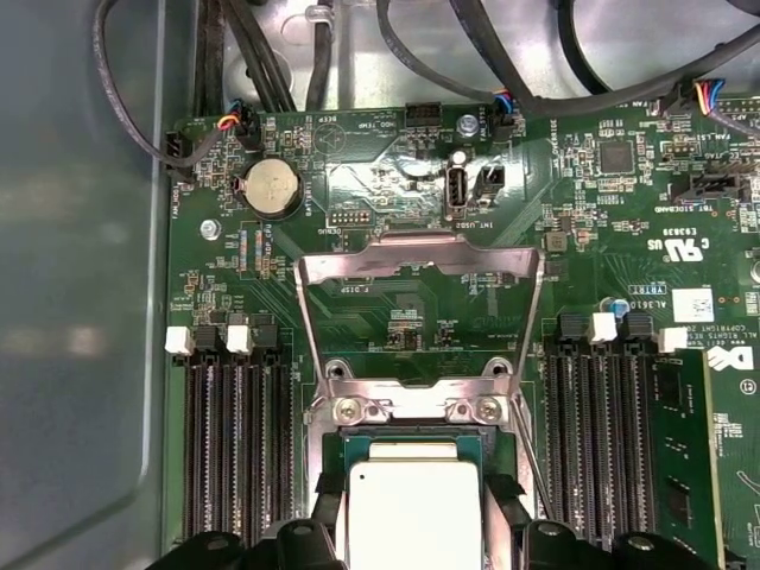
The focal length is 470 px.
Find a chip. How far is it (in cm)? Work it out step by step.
Pixel: (615, 153)
Edge pixels: (599, 158), (632, 156)
Size in pixels = sqrt((632 - 599)^2 + (158 - 156)^2) = 33 px
True size ≈ 1.2 cm
Depth = focal length * true size / size in pixels = 470 * 1.2 / 33 = 17.1 cm
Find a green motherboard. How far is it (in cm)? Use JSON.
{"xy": [637, 201], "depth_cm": 16.3}
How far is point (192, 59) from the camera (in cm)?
19.2
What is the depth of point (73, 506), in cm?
12.5
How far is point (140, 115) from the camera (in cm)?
16.0
